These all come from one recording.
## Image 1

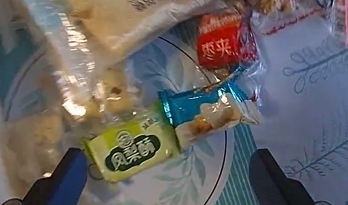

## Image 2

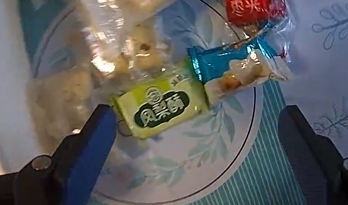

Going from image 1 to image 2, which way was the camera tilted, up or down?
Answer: down
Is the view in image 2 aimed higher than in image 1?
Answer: no
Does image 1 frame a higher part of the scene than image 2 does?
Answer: yes
